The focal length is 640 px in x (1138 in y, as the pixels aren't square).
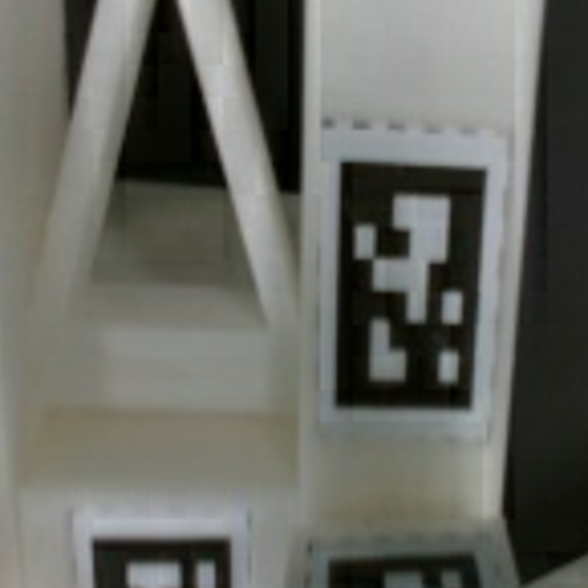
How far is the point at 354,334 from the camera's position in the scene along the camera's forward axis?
87mm

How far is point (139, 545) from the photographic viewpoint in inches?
3.69

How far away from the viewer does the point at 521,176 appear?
83mm

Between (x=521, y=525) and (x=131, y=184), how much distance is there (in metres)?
0.136

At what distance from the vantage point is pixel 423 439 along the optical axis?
3.53 inches

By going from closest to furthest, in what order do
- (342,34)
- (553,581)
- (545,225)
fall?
(342,34) → (545,225) → (553,581)

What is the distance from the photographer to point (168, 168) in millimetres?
188

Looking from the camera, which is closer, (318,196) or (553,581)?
(318,196)

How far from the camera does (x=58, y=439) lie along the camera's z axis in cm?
9.7

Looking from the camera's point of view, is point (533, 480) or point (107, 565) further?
point (533, 480)

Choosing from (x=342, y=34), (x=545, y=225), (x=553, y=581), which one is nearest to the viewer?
(x=342, y=34)

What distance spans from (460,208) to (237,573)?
4.4 centimetres

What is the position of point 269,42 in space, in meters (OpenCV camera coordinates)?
(-0.006, -0.039, 0.180)

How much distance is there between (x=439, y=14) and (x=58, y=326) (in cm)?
5.9

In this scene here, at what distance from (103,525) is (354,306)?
40mm

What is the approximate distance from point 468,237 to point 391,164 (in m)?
0.012

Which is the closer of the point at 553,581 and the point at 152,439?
the point at 152,439

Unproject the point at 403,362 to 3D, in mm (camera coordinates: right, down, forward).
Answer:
(15, 5, 88)

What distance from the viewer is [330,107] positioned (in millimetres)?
82

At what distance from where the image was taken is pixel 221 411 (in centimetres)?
9.9

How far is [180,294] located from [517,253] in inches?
1.99

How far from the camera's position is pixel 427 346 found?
0.087 m

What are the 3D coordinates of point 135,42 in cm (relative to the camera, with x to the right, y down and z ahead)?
(-2.2, -2.0, 9.4)
